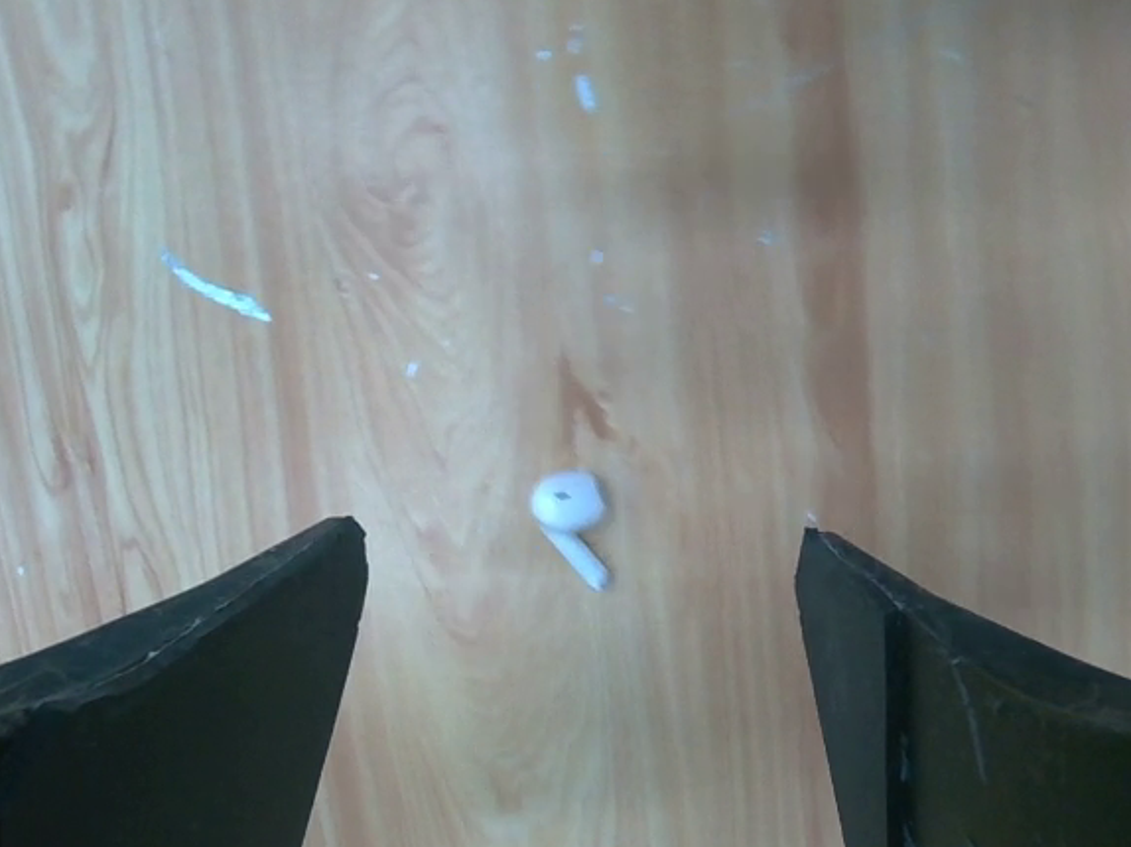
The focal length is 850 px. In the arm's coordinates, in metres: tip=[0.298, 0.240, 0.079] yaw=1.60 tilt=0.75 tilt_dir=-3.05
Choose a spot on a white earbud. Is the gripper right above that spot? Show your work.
White earbud: pixel (568, 509)
Where the gripper would land: (604, 485)
Gap right in the picture ≈ -0.009 m
Gap up in the picture ≈ -0.006 m
Picture right, in the arm's axes = (cos(yaw), sin(yaw)) = (cos(1.60), sin(1.60)) = (-0.029, 1.000)
Picture up, in the arm's axes = (-sin(yaw), cos(yaw)) = (-1.000, -0.029)
Move = gap right × picture right + gap up × picture up = -0.009 × (-0.029, 1.000) + (-0.006) × (-1.000, -0.029) = (0.006, -0.009) m
Goal = tip + move = (0.298, 0.240) + (0.006, -0.009) = (0.304, 0.231) m
Distance to move = √(0.006² + (-0.009)²) = 0.011 m
Lined up (within 0.02 m)? 0.011 < 0.02, so yes
